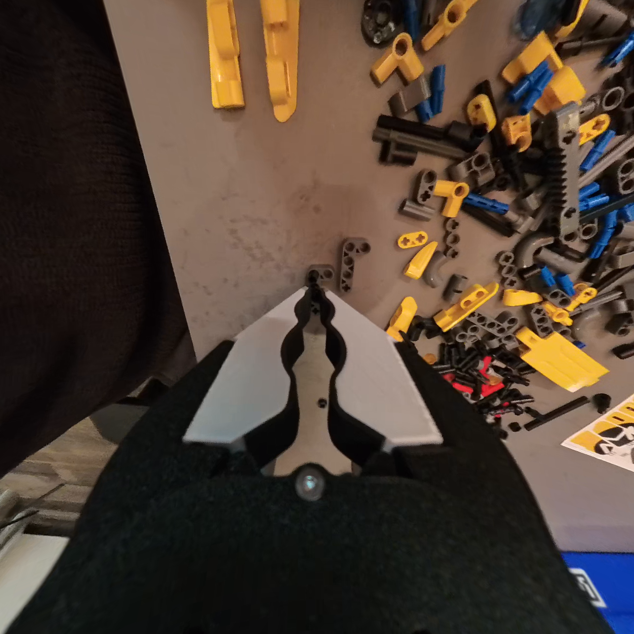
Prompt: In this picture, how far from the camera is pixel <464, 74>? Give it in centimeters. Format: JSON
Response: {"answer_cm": 11.3}

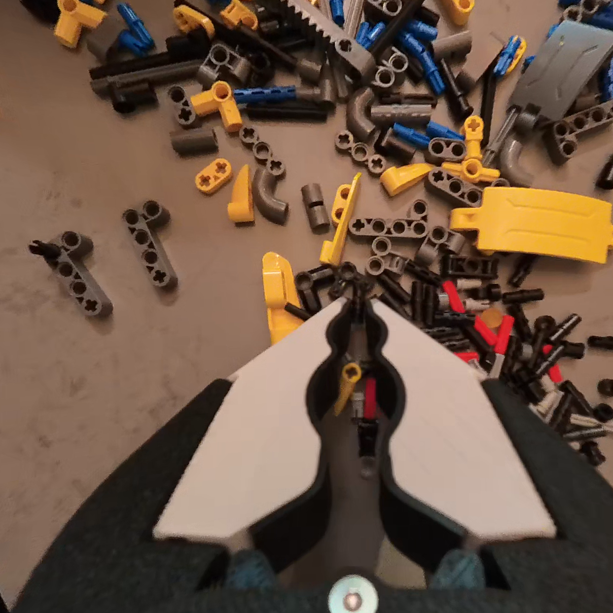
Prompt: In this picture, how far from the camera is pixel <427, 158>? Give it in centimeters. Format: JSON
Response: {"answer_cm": 16.5}

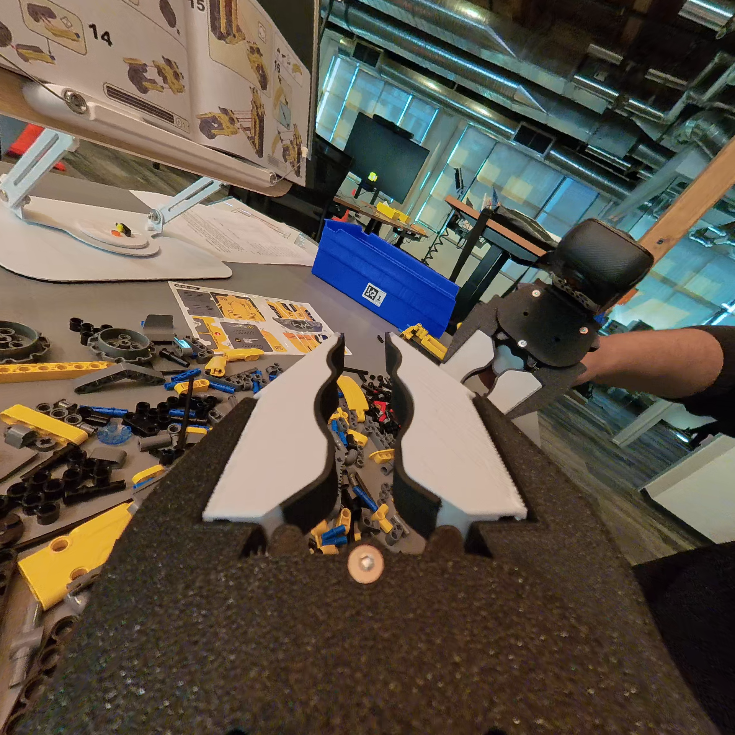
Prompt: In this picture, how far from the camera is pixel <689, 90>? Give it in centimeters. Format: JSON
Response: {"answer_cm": 274.4}

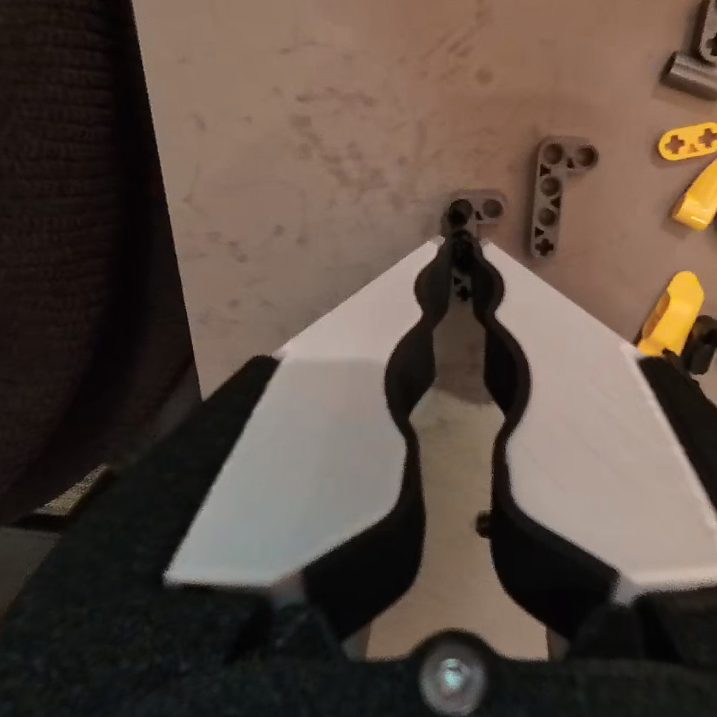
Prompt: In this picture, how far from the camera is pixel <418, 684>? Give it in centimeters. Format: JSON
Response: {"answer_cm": 5.5}

